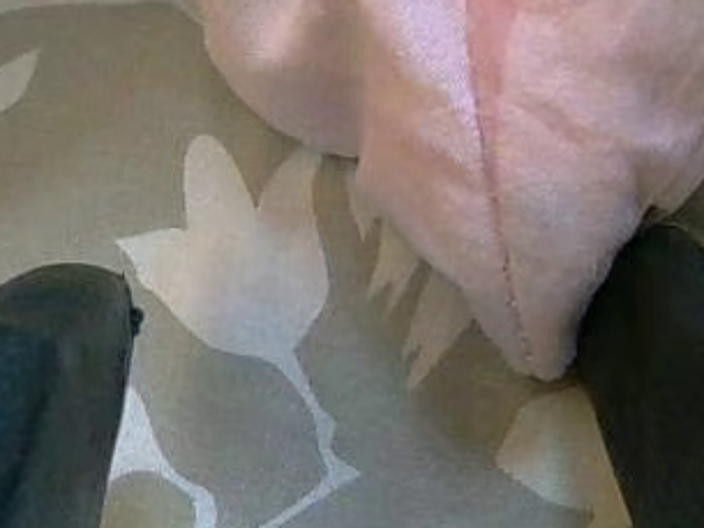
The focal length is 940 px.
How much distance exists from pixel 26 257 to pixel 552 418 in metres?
0.077

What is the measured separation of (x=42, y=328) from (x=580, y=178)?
0.152ft

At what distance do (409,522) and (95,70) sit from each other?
0.077m

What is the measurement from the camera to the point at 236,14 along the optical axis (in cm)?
9.7

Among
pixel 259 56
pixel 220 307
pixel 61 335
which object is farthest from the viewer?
pixel 220 307

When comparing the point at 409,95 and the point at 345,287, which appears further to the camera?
the point at 345,287

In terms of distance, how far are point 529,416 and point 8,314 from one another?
2.27 inches

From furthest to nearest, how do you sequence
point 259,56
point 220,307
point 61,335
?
point 220,307
point 259,56
point 61,335

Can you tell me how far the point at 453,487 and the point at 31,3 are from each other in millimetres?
95

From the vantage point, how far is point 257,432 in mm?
115

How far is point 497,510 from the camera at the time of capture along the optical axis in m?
0.104

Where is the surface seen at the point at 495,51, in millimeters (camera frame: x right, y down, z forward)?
(12, -18, 80)

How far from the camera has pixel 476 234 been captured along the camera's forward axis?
0.276 ft

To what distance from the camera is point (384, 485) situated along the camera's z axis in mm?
108

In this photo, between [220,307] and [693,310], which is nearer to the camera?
[693,310]

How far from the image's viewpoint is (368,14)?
0.283ft

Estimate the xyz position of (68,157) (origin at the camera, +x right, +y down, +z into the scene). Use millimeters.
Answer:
(-41, -15, 132)

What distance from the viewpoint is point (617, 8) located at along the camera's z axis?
0.251 feet

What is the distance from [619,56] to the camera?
0.077 meters

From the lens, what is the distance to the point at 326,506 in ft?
0.363

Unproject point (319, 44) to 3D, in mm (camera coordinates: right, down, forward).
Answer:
(-3, -22, 93)

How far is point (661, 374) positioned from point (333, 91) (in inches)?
1.71

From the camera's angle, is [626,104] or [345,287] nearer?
[626,104]
